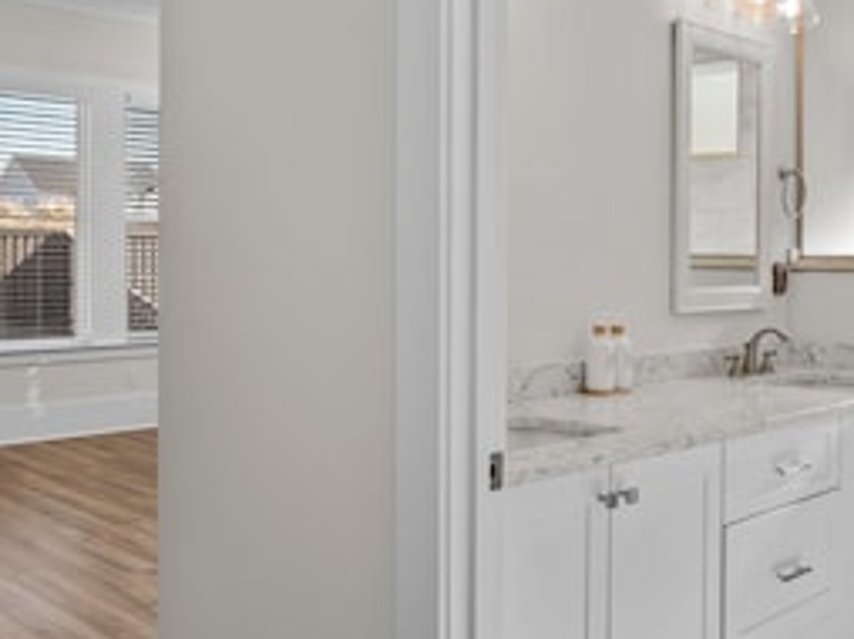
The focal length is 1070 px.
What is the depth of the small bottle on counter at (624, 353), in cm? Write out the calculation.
Edge pixels: (621, 324), (625, 393)
True span ~ 18.3 cm
Span in the image = sqrt((625 - 621)**2 + (393 - 324)**2) = 69 px
Depth = focal length * true span / span in the image = 1070 * 18.3 / 69 = 283.8 cm
